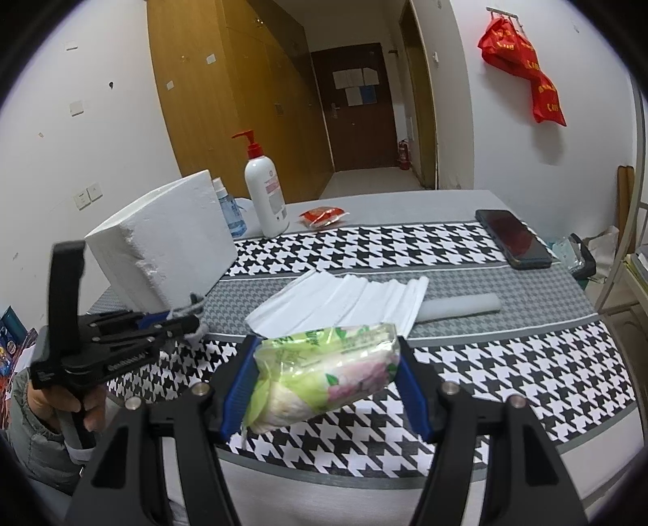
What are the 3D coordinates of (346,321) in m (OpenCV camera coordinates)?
(0.022, 0.046, 0.244)

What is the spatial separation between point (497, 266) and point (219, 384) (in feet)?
1.08

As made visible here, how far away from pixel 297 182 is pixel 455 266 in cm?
210.0

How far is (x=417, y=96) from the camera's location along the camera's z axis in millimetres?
1962

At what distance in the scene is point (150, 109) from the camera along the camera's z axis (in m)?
1.05

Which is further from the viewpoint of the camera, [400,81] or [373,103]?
[373,103]

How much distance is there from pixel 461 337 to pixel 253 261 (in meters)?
0.32

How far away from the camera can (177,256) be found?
0.930 feet

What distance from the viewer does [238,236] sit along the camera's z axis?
0.49m

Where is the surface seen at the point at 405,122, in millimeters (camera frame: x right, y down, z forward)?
(1203, -2276, 3049)

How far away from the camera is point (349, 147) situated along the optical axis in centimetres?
345.4

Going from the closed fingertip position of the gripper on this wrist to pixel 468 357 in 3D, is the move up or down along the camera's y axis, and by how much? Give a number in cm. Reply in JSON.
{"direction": "down", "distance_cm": 3.6}

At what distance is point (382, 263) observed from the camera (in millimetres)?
321

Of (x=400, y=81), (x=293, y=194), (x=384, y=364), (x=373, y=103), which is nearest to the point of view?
(x=384, y=364)

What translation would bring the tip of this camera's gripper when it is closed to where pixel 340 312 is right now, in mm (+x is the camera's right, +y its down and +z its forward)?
(15, 2, 126)

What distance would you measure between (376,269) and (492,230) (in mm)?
202

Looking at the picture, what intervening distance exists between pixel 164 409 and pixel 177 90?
184.8 centimetres

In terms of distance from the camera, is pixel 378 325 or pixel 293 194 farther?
pixel 293 194

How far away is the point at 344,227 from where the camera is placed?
422mm

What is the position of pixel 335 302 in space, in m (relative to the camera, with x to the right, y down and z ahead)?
(0.012, 0.029, 0.269)

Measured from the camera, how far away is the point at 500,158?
0.96 m

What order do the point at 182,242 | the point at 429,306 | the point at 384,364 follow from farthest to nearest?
the point at 182,242
the point at 429,306
the point at 384,364

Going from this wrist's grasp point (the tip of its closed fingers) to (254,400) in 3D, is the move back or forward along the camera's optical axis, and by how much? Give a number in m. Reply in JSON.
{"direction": "back", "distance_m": 0.030}

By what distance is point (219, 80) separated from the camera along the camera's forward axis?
103.2 centimetres

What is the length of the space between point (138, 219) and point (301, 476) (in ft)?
0.99

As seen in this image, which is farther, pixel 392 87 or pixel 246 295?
pixel 392 87

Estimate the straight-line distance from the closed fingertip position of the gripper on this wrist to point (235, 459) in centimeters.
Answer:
13.3
